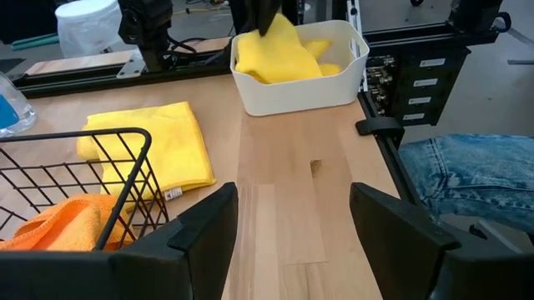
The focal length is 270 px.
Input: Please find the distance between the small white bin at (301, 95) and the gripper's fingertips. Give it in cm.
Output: 31.7
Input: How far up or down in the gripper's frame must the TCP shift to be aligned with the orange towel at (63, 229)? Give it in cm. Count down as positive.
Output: 8.5
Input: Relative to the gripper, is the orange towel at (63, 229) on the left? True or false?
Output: True
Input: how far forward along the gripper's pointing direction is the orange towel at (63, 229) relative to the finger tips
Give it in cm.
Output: 9.6
